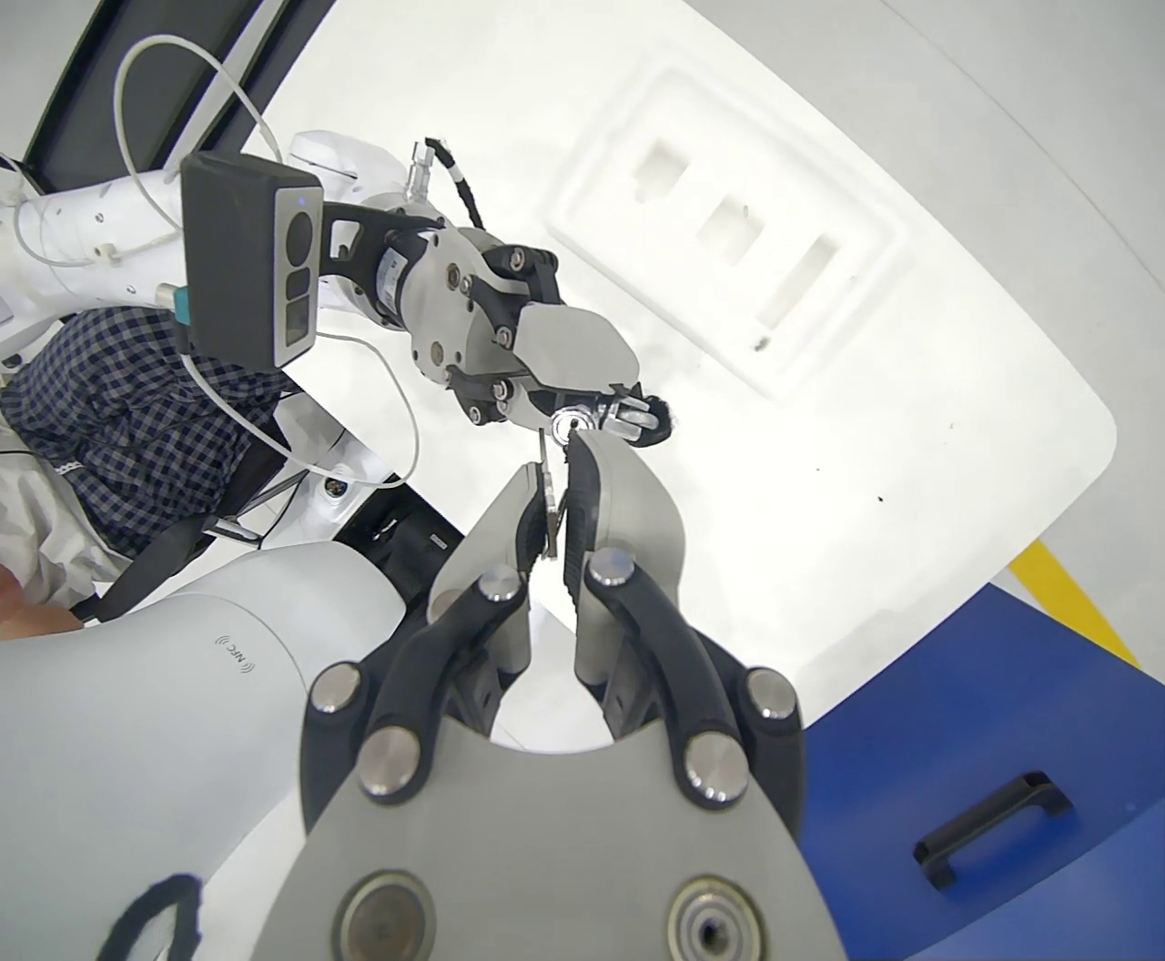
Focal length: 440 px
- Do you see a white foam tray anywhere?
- yes
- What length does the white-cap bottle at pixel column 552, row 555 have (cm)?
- no white-cap bottle visible
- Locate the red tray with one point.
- not in frame
